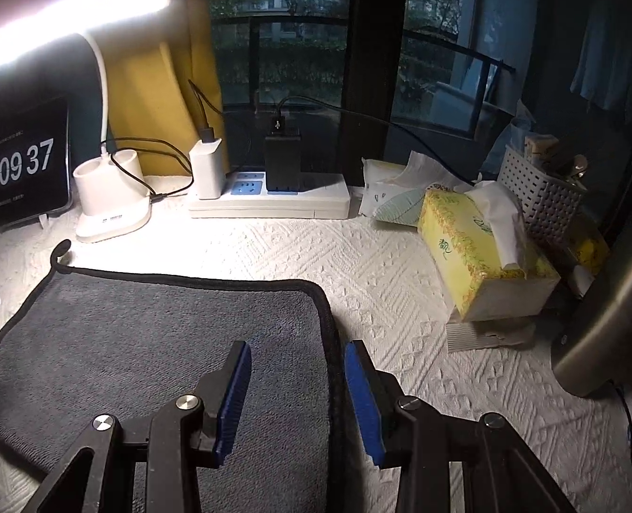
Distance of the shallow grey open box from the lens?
not visible
